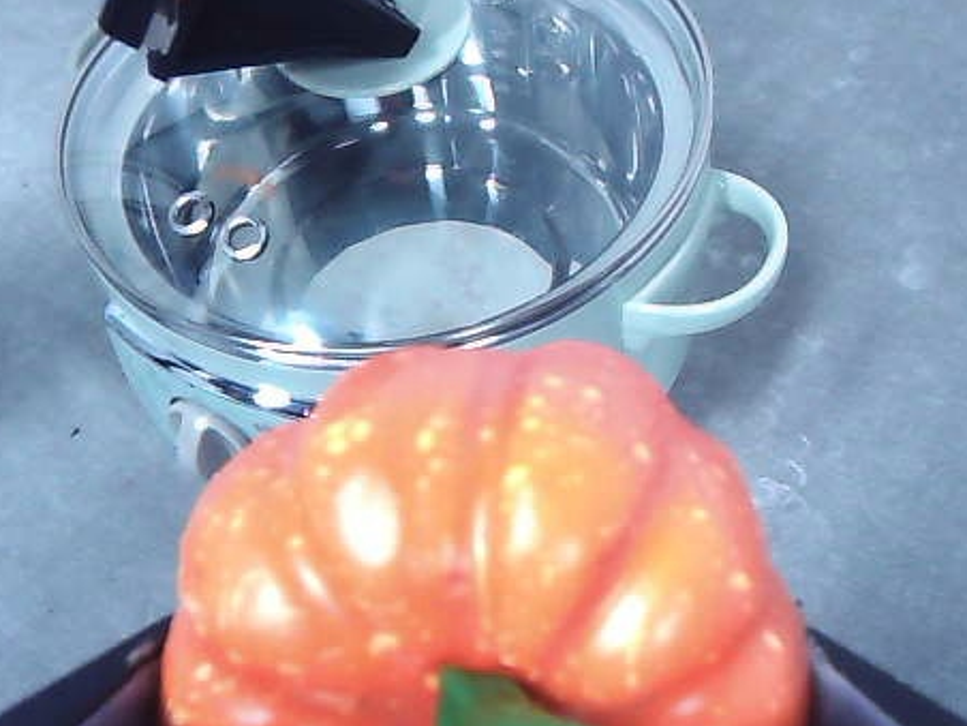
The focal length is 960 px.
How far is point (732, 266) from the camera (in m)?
0.49
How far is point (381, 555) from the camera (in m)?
0.10
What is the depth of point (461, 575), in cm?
9.5
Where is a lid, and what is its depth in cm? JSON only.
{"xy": [319, 213], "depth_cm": 48.4}
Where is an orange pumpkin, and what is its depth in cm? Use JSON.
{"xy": [514, 512], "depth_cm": 9.6}
